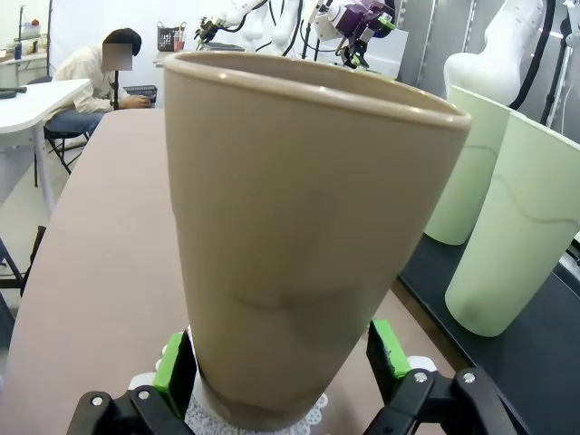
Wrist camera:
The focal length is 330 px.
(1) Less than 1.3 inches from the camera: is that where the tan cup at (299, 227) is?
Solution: no
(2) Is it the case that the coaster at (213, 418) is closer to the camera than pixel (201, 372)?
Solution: no
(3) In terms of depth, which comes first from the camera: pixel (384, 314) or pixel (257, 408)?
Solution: pixel (257, 408)
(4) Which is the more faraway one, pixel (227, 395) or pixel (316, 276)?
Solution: pixel (227, 395)
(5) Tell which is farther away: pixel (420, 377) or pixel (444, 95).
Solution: pixel (444, 95)
